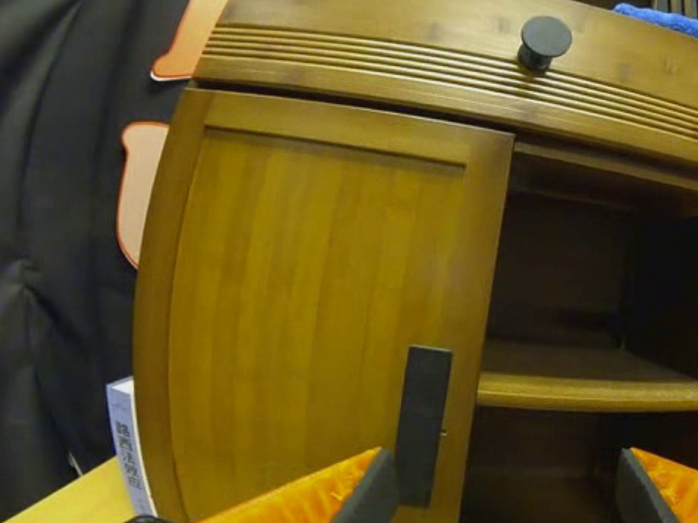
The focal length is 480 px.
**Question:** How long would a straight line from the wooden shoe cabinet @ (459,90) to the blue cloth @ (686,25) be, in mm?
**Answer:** About 260 mm

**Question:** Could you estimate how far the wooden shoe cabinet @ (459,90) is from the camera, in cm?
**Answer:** About 31.5 cm

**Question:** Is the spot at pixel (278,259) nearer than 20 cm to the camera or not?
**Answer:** No

